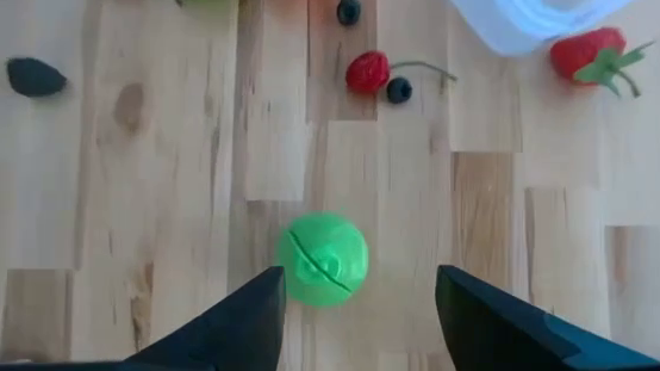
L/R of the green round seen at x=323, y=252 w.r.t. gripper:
Left.
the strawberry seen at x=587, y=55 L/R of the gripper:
Right.
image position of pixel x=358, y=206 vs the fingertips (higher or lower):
Higher.
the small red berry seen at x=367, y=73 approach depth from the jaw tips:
14.3 centimeters.
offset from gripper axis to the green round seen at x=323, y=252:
Left by 1.3 centimeters, down by 2.1 centimeters.
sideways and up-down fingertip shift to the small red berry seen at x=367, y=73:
Right by 1.2 centimeters, up by 5.4 centimeters.
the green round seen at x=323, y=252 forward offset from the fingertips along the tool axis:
6.1 centimeters.
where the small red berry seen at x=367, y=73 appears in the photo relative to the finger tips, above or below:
Above.
